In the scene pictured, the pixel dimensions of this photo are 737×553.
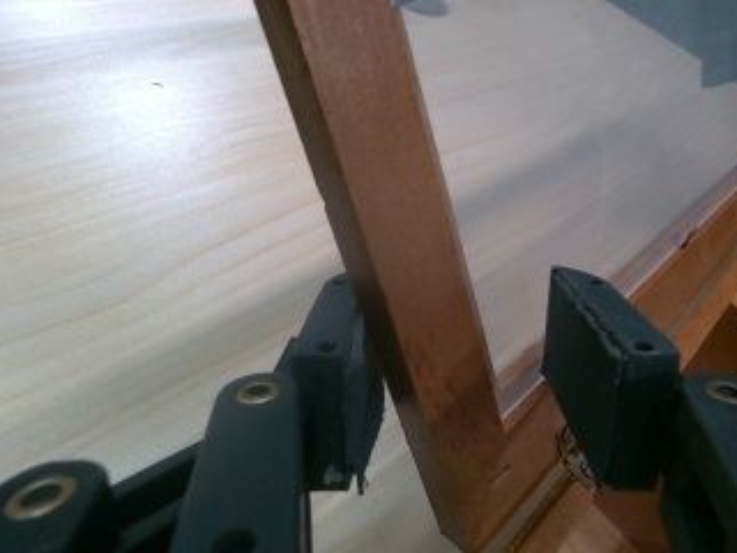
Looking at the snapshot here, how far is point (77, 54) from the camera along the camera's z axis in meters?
0.250

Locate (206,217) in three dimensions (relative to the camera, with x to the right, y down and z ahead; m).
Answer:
(-0.063, -0.023, 0.203)

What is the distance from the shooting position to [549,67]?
0.371 ft

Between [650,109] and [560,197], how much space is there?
6.7 cm

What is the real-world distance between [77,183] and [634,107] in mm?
202

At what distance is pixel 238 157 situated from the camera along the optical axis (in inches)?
9.01

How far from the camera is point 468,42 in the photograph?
3.65 inches

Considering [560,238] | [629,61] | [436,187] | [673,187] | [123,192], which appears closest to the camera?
[436,187]

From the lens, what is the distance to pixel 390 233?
0.074 meters

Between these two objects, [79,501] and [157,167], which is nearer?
[79,501]

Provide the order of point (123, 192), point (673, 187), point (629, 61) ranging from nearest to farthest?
point (629, 61) < point (673, 187) < point (123, 192)

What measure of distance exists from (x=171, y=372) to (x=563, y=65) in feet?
0.466

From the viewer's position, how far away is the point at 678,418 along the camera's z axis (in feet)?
0.211

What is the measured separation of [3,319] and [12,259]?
0.024 meters

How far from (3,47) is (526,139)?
0.252 metres

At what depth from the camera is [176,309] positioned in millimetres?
175

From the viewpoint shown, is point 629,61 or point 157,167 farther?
point 157,167

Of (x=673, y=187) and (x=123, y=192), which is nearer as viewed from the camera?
(x=673, y=187)

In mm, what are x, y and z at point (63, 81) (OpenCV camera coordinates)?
(-136, -87, 236)

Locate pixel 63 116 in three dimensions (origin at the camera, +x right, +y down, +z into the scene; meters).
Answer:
(-0.128, -0.068, 0.222)

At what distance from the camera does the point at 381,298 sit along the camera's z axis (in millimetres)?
75

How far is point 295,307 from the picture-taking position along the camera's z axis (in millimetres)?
185
